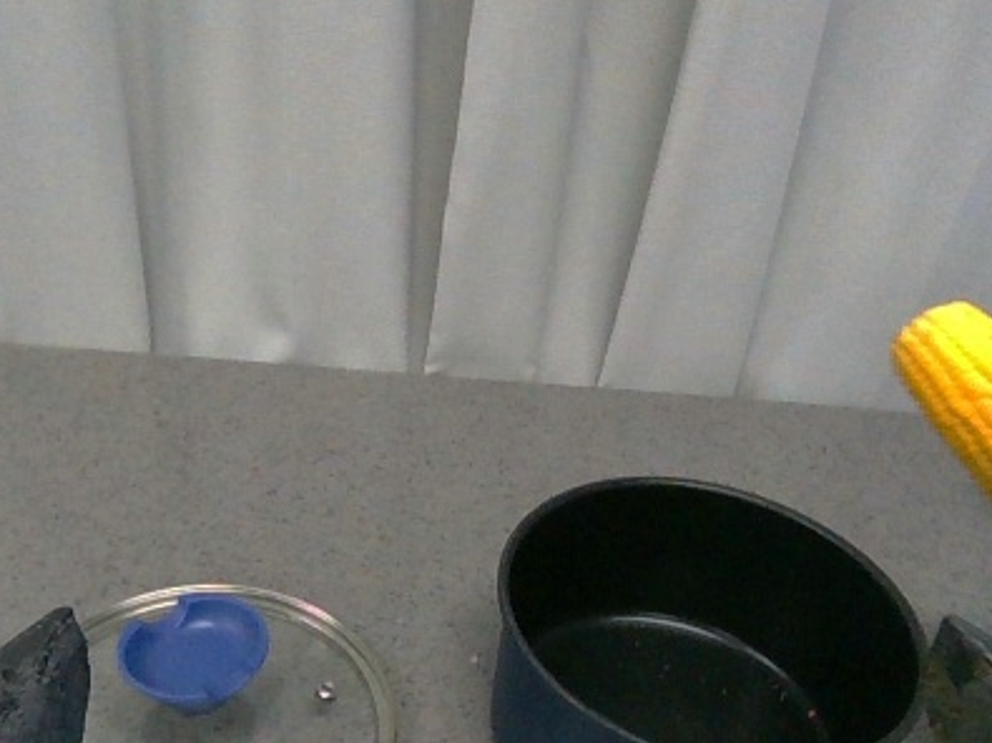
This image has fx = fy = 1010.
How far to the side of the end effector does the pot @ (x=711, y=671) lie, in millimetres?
Approximately 137 mm to the right.
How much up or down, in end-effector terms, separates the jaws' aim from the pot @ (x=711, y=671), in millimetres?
Offset is 260 mm down.
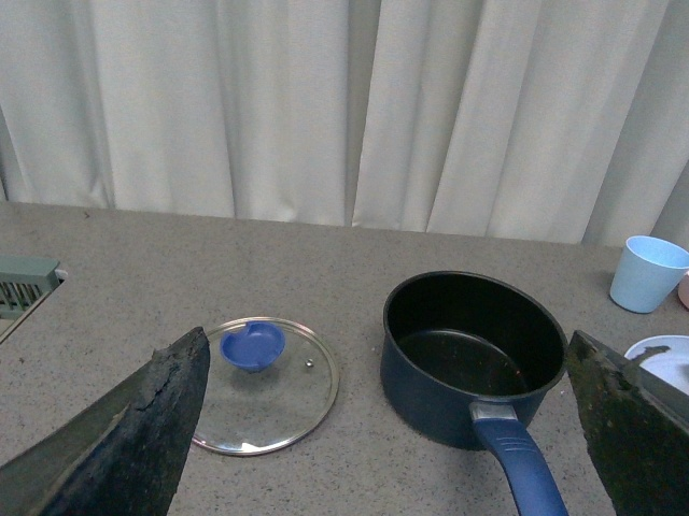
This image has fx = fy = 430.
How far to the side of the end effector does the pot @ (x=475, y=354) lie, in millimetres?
Approximately 137 mm to the right.
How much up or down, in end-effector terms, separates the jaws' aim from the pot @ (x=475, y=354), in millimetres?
Offset is 258 mm down.
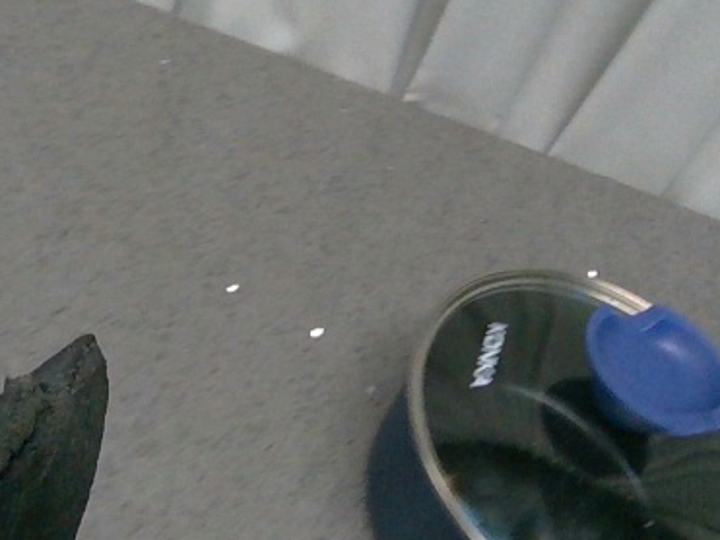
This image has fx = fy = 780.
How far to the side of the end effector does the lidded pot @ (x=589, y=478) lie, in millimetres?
Approximately 85 mm to the right.
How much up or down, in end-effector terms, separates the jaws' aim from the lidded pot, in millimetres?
Offset is 175 mm down.
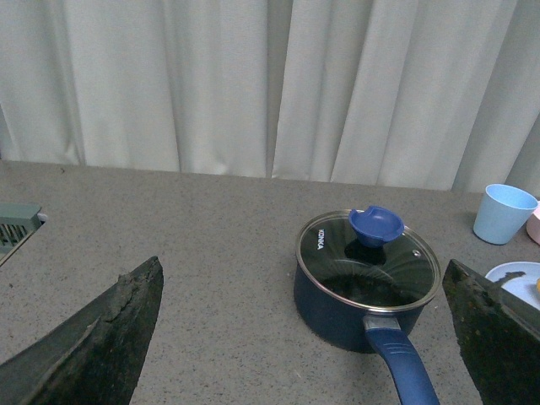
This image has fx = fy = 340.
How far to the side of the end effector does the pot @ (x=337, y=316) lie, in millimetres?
Approximately 62 mm to the right.
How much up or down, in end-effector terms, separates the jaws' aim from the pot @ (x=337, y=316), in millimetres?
Offset is 211 mm down.
